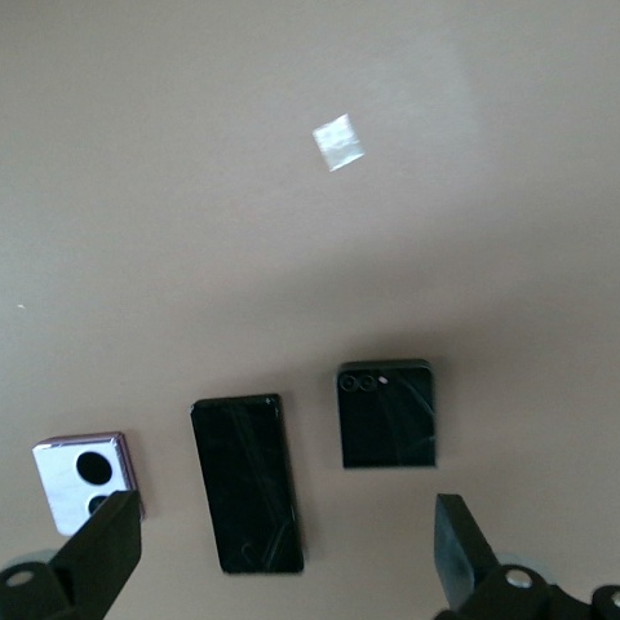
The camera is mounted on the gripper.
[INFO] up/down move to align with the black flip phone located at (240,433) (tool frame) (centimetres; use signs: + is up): -5.0
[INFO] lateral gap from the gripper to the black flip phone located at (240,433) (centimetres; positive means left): +5.2
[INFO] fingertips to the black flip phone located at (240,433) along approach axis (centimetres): 22.4
